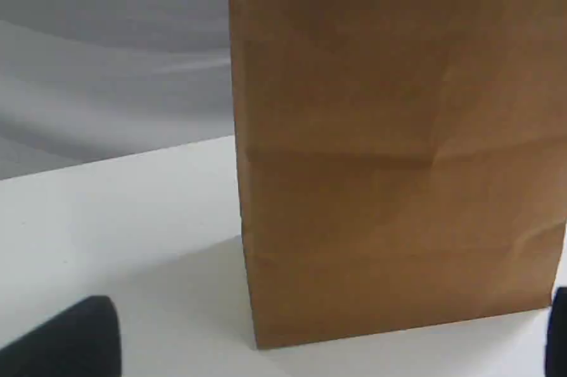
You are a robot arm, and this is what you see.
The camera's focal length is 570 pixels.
[INFO] fingertip offset to the bag at (415,103): Right: 46 mm; up: 15 mm; forward: 180 mm
